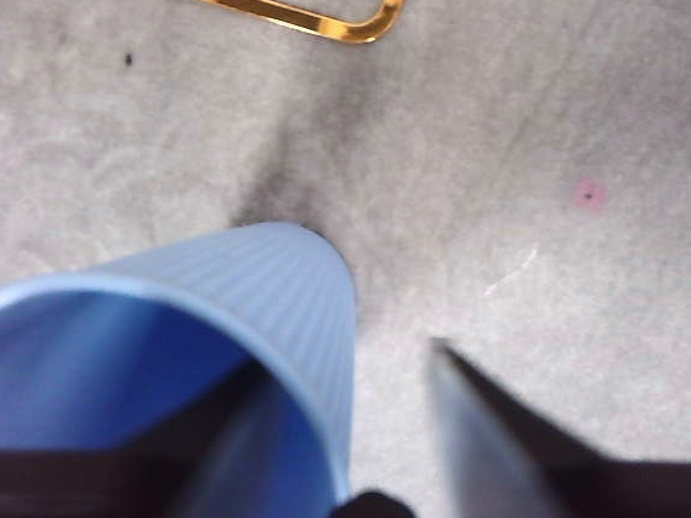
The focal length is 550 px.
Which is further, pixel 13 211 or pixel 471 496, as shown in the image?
pixel 13 211

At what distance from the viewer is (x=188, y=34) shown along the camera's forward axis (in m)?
0.18

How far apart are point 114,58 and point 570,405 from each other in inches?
7.89

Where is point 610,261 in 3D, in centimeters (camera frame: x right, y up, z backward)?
(8.9, -0.1, -18.2)

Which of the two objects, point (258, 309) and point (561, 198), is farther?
point (561, 198)

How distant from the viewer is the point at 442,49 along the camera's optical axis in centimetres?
17.1

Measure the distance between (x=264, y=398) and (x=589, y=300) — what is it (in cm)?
13.0

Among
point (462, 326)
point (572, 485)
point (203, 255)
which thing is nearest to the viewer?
point (572, 485)

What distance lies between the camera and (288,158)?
0.616 feet

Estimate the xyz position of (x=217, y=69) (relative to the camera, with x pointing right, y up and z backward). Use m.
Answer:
(-0.042, 0.063, -0.183)

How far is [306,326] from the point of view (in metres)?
0.10

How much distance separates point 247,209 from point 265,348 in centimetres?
11.4

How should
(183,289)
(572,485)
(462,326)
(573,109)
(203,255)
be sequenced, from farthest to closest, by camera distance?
(462,326), (573,109), (203,255), (183,289), (572,485)

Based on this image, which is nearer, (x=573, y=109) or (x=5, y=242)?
(x=573, y=109)

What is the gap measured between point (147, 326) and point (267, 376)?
0.202 ft

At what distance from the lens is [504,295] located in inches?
7.50

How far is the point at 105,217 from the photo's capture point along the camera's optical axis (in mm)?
204

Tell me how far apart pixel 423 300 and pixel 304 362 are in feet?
0.35

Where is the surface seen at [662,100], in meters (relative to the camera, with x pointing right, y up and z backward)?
(0.098, 0.049, -0.166)

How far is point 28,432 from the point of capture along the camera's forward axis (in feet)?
0.37

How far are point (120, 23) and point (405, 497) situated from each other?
0.20 metres

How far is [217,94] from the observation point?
0.606ft

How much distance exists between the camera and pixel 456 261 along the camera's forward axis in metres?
0.19
